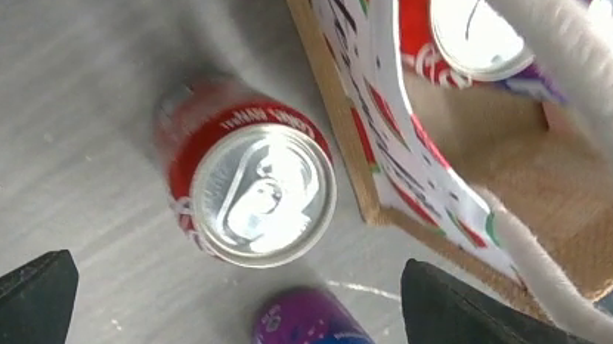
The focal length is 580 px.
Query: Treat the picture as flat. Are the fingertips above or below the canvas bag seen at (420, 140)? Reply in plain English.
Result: The fingertips appear below the canvas bag seen at (420, 140) in the picture.
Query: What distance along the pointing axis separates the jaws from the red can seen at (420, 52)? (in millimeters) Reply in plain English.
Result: Looking down the gripper's axis, the fingertips are behind the red can seen at (420, 52) by 95 millimeters.
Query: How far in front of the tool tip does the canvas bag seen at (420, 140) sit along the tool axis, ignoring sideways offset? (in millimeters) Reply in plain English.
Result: The remaining forward travel before the fingers are even with the canvas bag seen at (420, 140) is 52 millimeters.
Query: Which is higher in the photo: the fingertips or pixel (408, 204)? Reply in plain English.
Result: Pixel (408, 204) is higher in the photo.
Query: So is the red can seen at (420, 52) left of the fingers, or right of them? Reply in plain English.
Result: The red can seen at (420, 52) lies to the gripper's right.
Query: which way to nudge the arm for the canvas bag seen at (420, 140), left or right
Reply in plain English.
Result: To center on the canvas bag seen at (420, 140), the arm must translate right.
